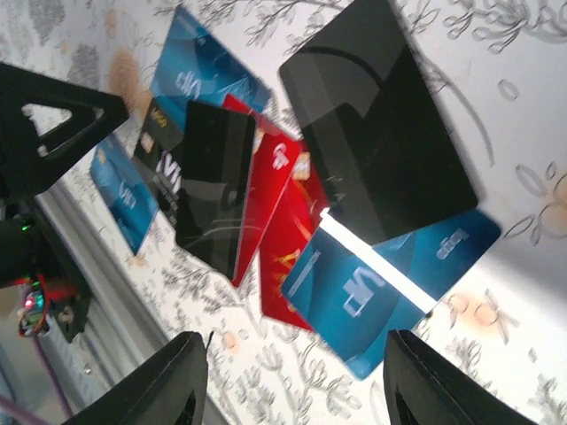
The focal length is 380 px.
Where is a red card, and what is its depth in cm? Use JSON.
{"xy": [275, 155], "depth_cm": 17.0}
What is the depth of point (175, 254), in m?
0.23
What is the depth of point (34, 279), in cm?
35.3
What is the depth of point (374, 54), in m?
0.14
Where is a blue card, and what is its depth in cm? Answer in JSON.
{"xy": [200, 74], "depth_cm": 19.7}
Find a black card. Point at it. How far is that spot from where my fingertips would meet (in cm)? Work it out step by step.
Where the fingertips would meet: at (299, 351), depth ~ 9.5 cm
Black card: at (385, 159), depth ~ 13.8 cm
Forward = object depth - fingertip depth = 13.8 - 9.5 = 4.3 cm
Right of the fingertips ~ 3.2 cm
Down from the fingertips ~ -5.4 cm
Distance = sqrt(forward**2 + right**2 + down**2) = sqrt(4.3**2 + 3.2**2 + (-5.4)**2) = 7.6 cm
